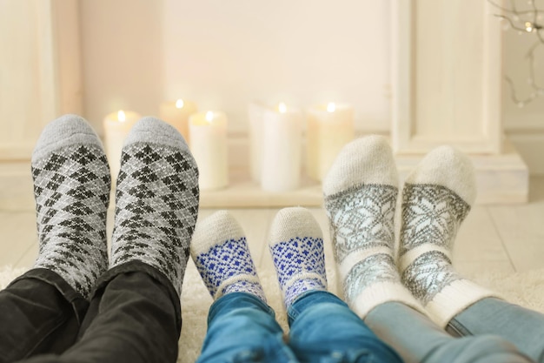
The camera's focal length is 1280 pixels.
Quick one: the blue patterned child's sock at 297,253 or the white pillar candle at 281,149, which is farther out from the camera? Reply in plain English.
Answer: In terms of distance to the camera, between the white pillar candle at 281,149 and the blue patterned child's sock at 297,253 the larger belongs to the white pillar candle.
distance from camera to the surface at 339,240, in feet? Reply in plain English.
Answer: The camera sees the surface at 339,240 at a depth of 5.5ft.
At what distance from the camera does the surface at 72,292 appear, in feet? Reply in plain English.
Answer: The distance from the camera to the surface at 72,292 comes out to 4.9ft.
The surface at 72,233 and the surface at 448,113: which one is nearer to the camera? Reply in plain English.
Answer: For the surface at 72,233 versus the surface at 448,113, closer to the camera is the surface at 72,233.
